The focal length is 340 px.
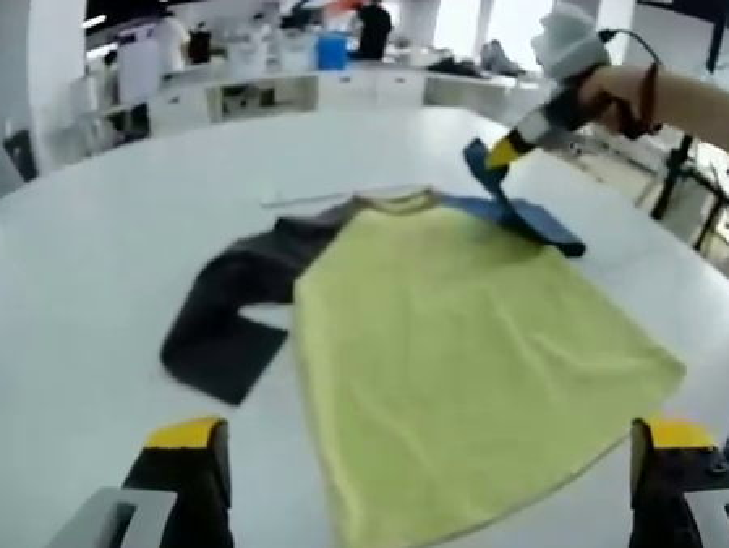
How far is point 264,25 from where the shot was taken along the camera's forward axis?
4716 mm

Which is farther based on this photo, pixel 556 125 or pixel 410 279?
pixel 410 279

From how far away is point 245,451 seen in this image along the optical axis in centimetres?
21.4

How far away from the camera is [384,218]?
1.480ft

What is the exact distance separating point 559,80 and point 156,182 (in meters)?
0.679

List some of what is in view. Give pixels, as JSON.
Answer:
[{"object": "table", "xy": [75, 302]}, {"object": "blue sleeve", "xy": [520, 213]}]

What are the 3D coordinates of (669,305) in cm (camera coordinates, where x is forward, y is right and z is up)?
(32.5, 40.4, -4.3)

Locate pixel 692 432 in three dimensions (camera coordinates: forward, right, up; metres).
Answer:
(0.060, 0.097, -0.050)

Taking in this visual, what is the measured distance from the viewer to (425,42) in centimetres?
517.9

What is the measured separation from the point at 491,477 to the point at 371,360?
134 mm

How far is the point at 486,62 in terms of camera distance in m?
3.808

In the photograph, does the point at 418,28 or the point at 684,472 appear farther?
the point at 418,28

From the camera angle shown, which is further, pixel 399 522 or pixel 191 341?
pixel 191 341

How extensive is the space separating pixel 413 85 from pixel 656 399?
8.408 feet

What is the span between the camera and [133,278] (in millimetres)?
357

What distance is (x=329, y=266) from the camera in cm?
37.4

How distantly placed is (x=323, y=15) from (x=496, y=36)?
3028 millimetres

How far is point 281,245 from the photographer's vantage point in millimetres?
400
